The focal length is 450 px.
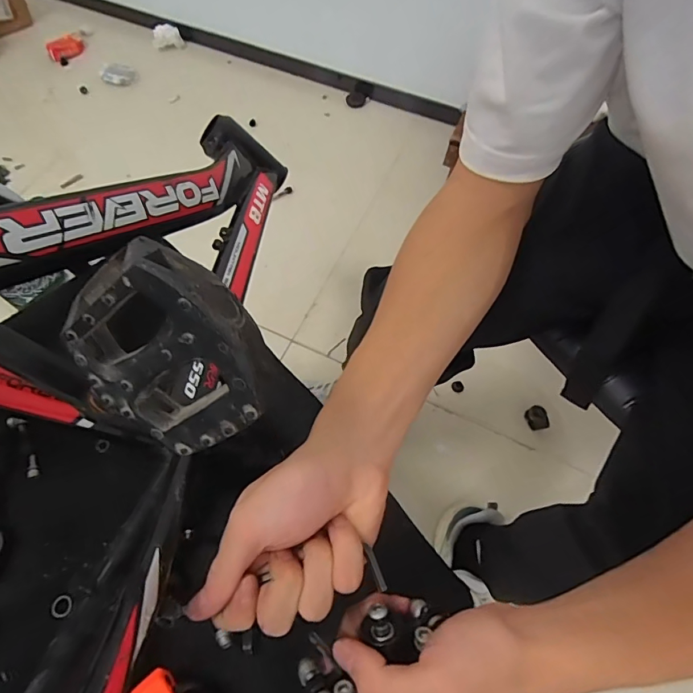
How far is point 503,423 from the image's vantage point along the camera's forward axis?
0.894m

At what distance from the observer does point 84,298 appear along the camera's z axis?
0.673 ft

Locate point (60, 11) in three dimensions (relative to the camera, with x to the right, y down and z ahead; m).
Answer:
(-0.872, -1.022, 1.265)

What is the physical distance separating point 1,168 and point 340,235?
87.0cm

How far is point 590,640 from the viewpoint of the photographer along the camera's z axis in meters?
0.237

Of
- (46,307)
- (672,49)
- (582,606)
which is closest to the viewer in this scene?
(672,49)

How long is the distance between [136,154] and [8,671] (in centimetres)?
123.5

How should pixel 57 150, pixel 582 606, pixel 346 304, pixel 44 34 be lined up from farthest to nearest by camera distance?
pixel 44 34 → pixel 57 150 → pixel 346 304 → pixel 582 606

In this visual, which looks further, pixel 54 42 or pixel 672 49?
pixel 54 42

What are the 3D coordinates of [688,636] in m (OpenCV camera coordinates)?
(0.173, 0.147, 0.247)

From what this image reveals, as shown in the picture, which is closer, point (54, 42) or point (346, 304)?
point (346, 304)

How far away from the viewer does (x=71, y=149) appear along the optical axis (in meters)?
1.116

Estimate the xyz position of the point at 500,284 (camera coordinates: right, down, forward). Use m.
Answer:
(0.115, -0.048, 0.344)

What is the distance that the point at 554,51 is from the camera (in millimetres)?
256

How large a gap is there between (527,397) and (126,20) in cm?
151.8

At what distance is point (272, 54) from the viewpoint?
123.2 centimetres

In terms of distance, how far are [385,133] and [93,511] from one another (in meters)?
1.154

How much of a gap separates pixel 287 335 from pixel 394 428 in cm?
68.6

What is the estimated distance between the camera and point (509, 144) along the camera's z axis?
0.987 feet

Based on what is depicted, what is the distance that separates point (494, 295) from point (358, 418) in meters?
0.148

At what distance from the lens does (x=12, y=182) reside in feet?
3.391

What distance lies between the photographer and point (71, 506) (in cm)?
34.8
